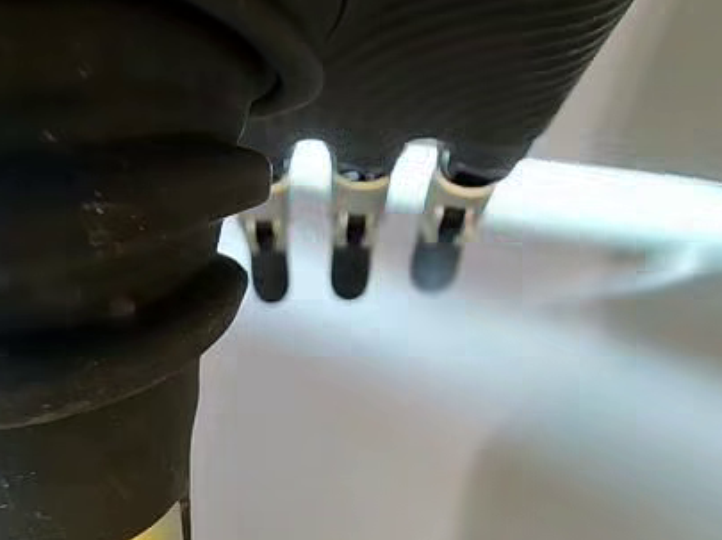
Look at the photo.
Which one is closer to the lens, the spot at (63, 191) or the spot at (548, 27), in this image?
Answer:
The spot at (63, 191).
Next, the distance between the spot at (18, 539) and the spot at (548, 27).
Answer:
3.7 inches.
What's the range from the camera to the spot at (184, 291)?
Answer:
2.6 inches.
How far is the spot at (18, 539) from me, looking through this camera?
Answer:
2.4 inches.
